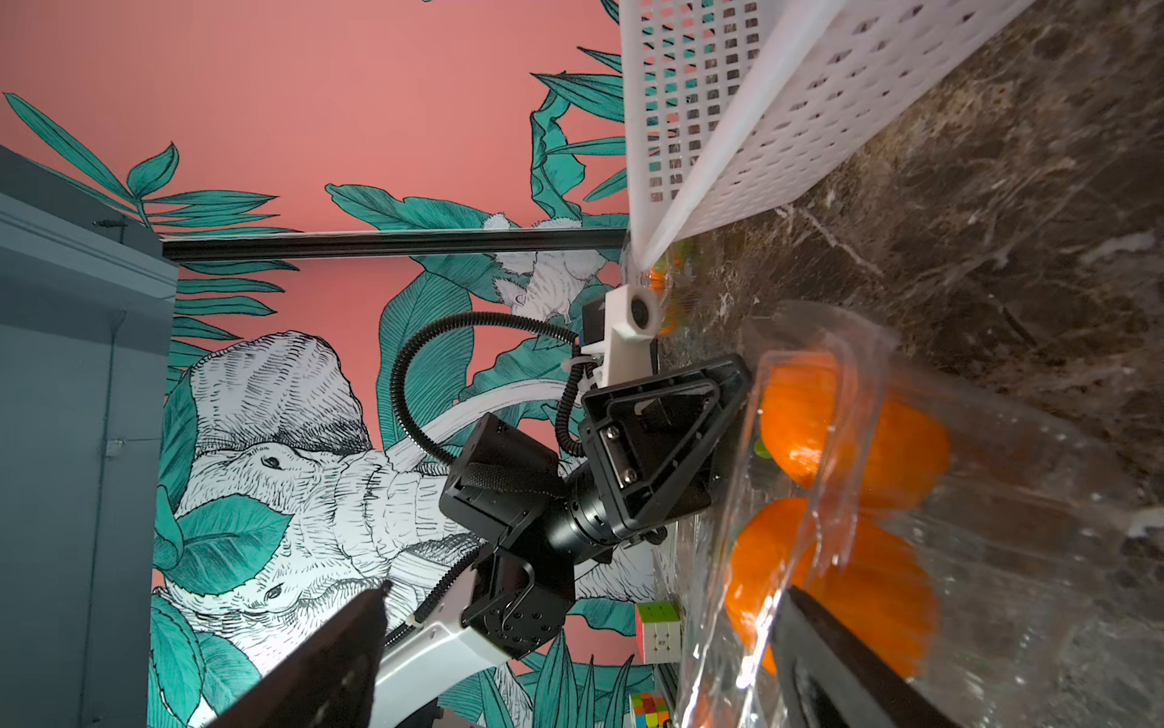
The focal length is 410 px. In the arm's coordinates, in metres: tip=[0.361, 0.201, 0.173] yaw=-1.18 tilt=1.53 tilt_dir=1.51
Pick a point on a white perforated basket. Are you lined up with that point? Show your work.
White perforated basket: pixel (761, 87)
Where the gripper would land if it went straight down: right of the image
Error right in the image ≈ -0.013 m
Error up in the image ≈ 0.122 m
Image right, in the arm's axes = (cos(yaw), sin(yaw)) = (cos(-1.18), sin(-1.18)) = (0.381, -0.925)
Image up, in the arm's axes = (-sin(yaw), cos(yaw)) = (0.925, 0.381)
Move = error right × image right + error up × image up = -0.013 × (0.381, -0.925) + 0.122 × (0.925, 0.381) = (0.108, 0.059) m
Goal = tip + move = (0.361, 0.201) + (0.108, 0.059) = (0.469, 0.260) m
Length of the move = √(0.108² + 0.059²) = 0.123 m
Lined up (within 0.02 m)? 0.123 ≥ 0.02, so no
